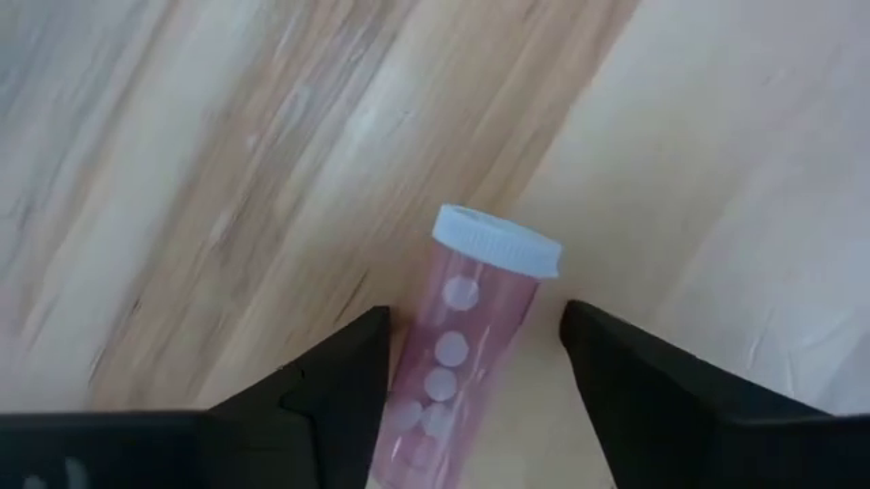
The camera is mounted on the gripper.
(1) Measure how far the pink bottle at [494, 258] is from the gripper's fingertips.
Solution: 2.8cm
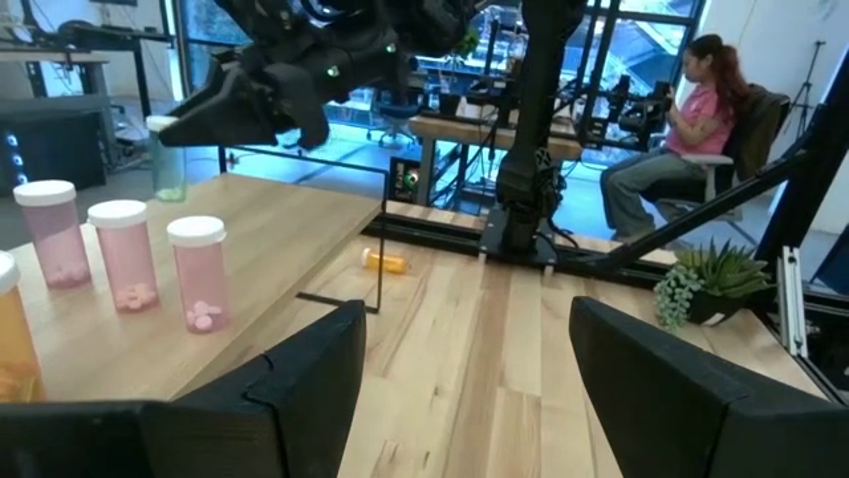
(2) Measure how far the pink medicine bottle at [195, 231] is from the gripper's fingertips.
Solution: 17.6cm
